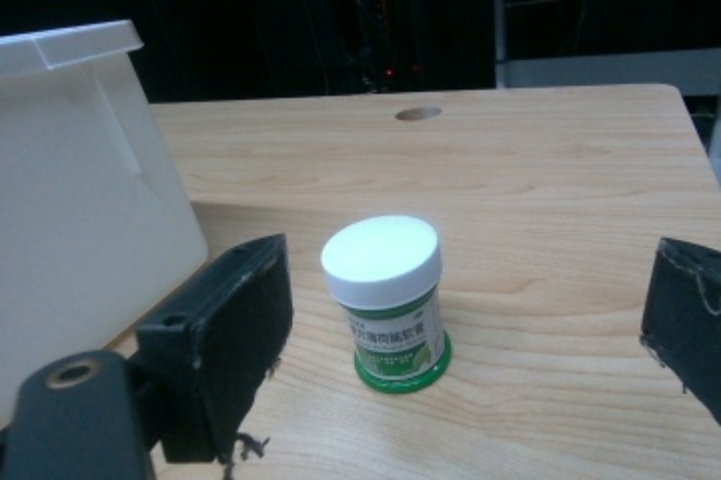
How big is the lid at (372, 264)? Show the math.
Actual size ≈ 3.8 cm
Endpoints: (326, 274), (440, 251)
Size in the image = √((440 − 326)² + (274 − 251)²) = 116 px
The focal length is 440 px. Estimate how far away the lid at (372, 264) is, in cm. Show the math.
Distance = focal length × actual size ÷ size in the image = 440 × 3.8 ÷ 116 = 14.4 cm
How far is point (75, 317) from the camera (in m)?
0.180
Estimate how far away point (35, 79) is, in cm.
16.1
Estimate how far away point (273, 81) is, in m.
1.994
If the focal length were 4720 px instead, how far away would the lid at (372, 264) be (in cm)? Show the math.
Distance = focal length × actual size ÷ size in the image = 4720 × 3.8 ÷ 116 = 154.6 cm
